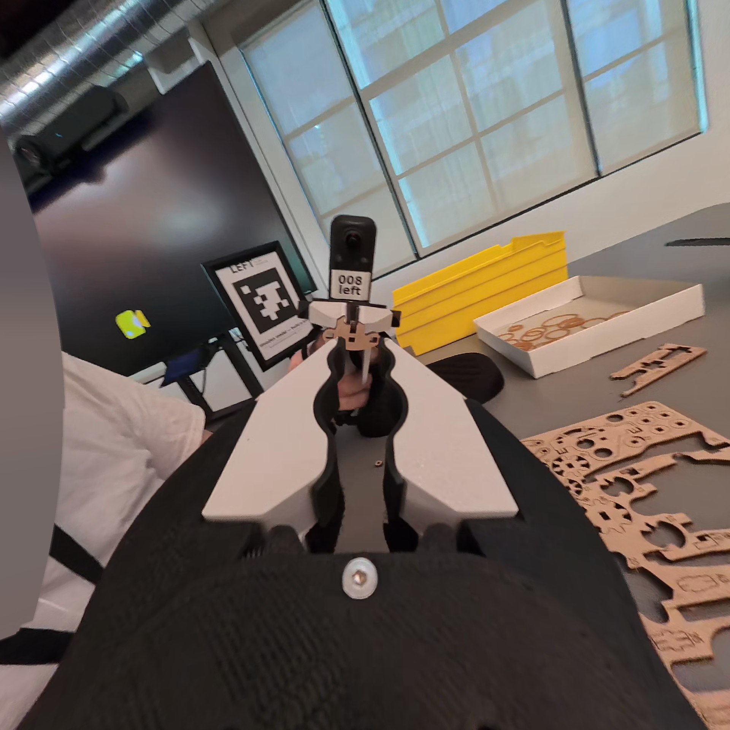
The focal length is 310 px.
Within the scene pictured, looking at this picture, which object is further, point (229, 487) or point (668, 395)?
point (668, 395)

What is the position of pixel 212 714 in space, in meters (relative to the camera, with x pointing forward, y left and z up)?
(0.038, 0.019, -0.043)

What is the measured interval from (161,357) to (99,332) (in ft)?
1.187

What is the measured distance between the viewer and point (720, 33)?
82.55 inches

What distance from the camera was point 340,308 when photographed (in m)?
0.192

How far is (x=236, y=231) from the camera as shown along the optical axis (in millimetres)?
1426

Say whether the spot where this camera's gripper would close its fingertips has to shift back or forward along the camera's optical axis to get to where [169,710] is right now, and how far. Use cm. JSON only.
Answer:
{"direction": "back", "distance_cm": 11.5}

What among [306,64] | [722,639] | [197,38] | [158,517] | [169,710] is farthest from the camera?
[306,64]

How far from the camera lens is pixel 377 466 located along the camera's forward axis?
308 mm

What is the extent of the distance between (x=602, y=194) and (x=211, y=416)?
132.51 inches

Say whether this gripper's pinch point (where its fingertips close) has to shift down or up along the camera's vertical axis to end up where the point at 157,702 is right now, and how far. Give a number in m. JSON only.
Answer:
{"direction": "down", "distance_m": 0.056}

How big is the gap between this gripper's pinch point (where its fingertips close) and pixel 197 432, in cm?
34.1

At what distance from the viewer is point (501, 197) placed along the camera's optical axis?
260.5 centimetres

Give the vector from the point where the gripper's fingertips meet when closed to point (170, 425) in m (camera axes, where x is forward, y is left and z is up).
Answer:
(0.223, 0.238, -0.087)

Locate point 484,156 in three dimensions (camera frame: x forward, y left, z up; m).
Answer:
(2.527, -0.987, 1.718)

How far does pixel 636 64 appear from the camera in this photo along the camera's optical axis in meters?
2.239

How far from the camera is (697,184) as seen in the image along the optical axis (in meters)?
2.354

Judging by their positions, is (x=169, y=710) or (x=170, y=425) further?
(x=170, y=425)

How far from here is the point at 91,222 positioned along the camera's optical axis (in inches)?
58.65

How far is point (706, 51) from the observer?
2.132 metres

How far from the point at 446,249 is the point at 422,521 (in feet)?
9.631

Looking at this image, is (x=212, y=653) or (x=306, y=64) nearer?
(x=212, y=653)

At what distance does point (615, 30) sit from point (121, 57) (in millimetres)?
3383

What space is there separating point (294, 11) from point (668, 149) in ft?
9.945

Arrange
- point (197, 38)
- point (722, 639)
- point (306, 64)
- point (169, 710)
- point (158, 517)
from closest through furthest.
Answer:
point (169, 710) → point (158, 517) → point (722, 639) → point (197, 38) → point (306, 64)

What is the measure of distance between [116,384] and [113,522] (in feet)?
0.541

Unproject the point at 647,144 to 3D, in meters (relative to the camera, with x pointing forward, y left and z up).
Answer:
(2.379, -2.193, 1.711)
